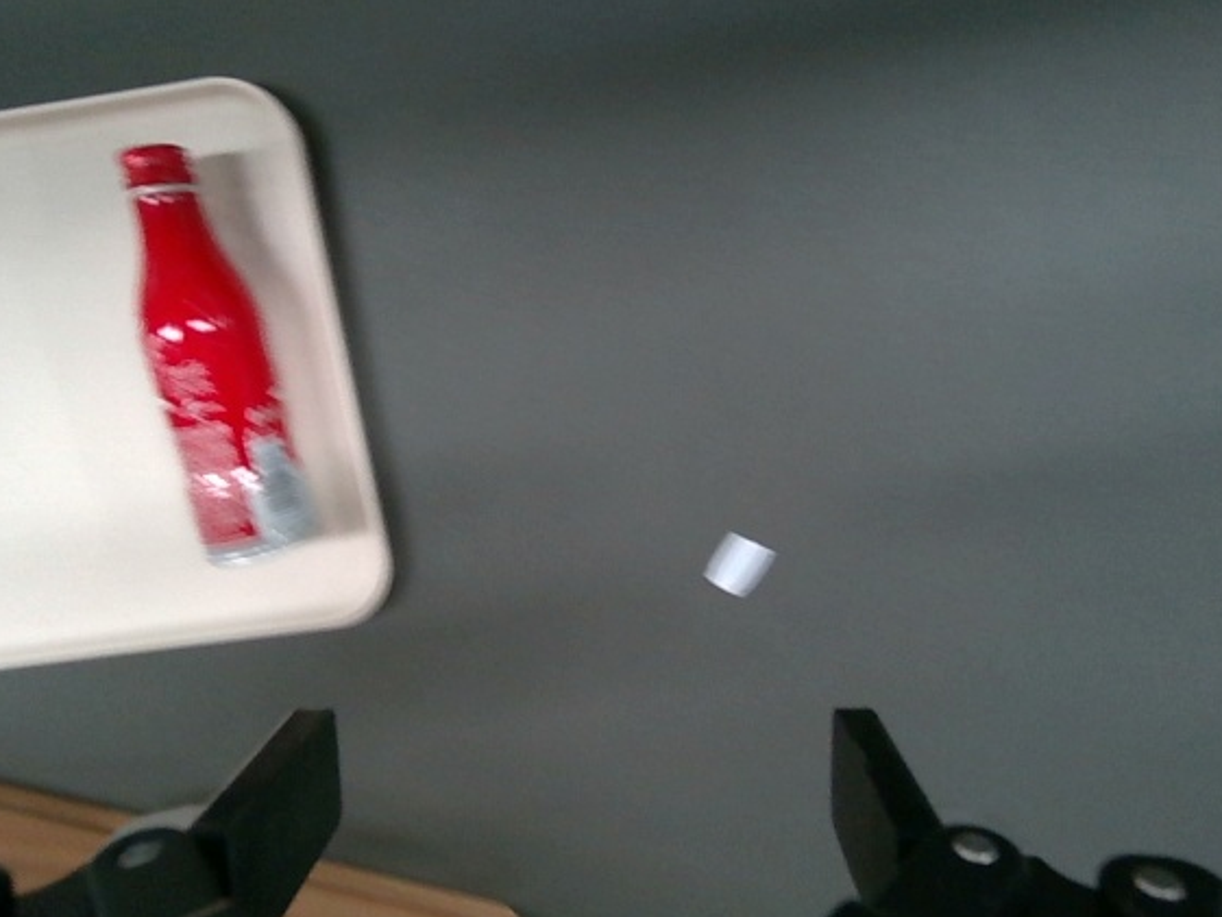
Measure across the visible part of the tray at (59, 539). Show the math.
Physical span ~ 27.4 cm
Opposite edges: (92, 99), (160, 648)
Span in the image = sqrt((160 - 92)**2 + (648 - 99)**2) = 553 px
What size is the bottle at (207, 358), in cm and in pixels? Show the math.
Physical span ~ 19.2 cm
Opposite edges: (147, 145), (263, 552)
Span in the image = sqrt((263 - 147)**2 + (552 - 145)**2) = 423 px
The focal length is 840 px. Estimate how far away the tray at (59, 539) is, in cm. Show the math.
Distance = focal length * physical span / span in the image = 840 * 27.4 / 553 = 41.6 cm
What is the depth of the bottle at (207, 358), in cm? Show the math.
Distance = focal length * physical span / span in the image = 840 * 19.2 / 423 = 38.1 cm
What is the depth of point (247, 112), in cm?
39.0
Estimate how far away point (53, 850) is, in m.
0.425
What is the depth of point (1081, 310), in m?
0.403
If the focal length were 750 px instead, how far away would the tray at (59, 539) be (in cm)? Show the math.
Distance = focal length * physical span / span in the image = 750 * 27.4 / 553 = 37.2 cm
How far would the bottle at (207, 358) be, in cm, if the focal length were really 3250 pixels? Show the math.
Distance = focal length * physical span / span in the image = 3250 * 19.2 / 423 = 147.5 cm
